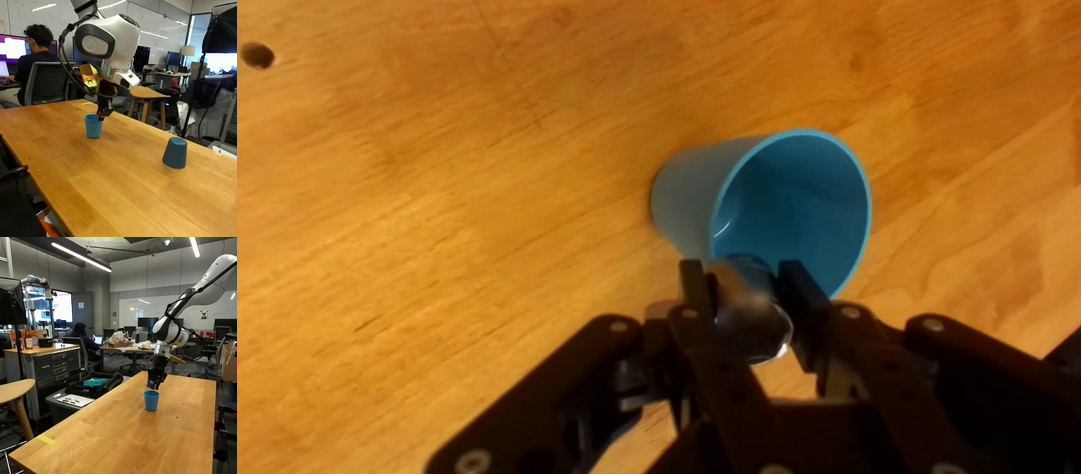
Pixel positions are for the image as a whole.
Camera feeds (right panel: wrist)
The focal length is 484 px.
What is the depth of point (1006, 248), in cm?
36.7
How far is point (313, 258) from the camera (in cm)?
19.2
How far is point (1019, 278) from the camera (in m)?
0.381
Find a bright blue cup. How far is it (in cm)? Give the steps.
Pixel: (791, 197)
Edges: (649, 200), (871, 217)
Size in pixels = √((871 - 649)² + (217 - 200)²) = 223 px
Actual size ≈ 9.8 cm
Distance from the camera = focal length · actual size / size in pixels = 484 · 9.8 / 223 = 21.3 cm
